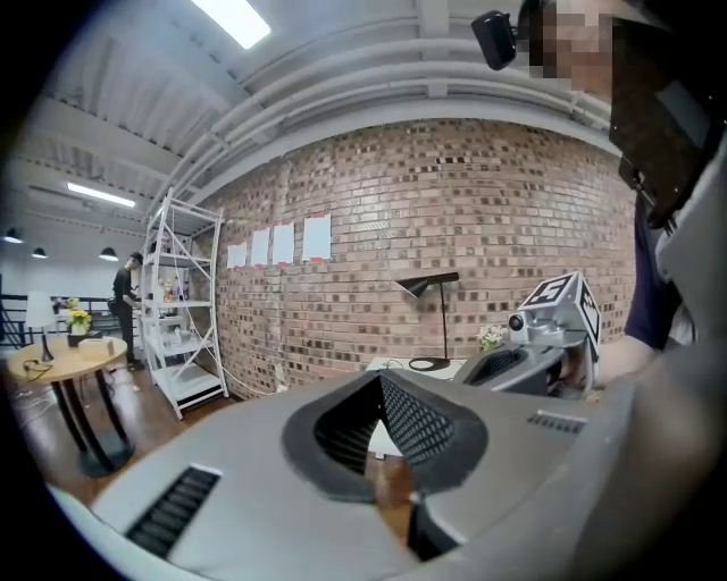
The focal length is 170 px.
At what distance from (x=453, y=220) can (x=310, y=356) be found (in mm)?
1218

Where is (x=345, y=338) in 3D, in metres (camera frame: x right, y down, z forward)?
(-0.192, 0.330, 0.991)

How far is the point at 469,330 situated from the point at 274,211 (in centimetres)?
157.6

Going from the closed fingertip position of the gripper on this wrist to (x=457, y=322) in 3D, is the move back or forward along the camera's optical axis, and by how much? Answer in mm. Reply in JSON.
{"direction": "forward", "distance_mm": 745}

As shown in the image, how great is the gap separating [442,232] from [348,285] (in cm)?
61.7

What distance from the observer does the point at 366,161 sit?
1008 millimetres

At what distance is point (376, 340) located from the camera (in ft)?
3.113

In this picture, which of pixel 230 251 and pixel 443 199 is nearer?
pixel 443 199

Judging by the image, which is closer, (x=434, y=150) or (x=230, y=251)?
(x=434, y=150)

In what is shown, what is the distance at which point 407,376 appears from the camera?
0.315 ft

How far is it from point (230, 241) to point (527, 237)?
2304 mm

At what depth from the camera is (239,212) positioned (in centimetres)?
128.2

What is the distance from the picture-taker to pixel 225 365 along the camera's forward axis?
1267 mm

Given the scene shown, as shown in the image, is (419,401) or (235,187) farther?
(235,187)

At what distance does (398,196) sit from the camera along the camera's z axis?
95.2 centimetres

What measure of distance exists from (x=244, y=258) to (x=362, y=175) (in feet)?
3.787

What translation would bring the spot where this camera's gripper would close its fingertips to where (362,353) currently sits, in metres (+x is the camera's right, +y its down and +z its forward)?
(-0.096, 0.357, 0.854)

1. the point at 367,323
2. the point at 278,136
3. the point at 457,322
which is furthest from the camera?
the point at 278,136

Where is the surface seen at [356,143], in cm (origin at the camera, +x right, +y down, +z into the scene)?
(-15.9, -102.5, 103.3)

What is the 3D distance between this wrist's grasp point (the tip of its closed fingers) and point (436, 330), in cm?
85.2

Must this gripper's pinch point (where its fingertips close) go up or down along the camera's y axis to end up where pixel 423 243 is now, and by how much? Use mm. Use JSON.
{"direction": "up", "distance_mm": 278}

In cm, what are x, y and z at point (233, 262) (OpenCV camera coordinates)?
(-128.7, -19.2, 125.6)

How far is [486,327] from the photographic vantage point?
77.9 cm

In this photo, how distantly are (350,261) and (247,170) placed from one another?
158.9 centimetres

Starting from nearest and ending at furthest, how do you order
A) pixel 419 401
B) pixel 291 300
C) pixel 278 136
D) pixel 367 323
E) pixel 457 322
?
1. pixel 419 401
2. pixel 457 322
3. pixel 367 323
4. pixel 291 300
5. pixel 278 136

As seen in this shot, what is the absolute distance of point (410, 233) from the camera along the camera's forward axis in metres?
0.929

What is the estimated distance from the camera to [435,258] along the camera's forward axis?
0.895 m
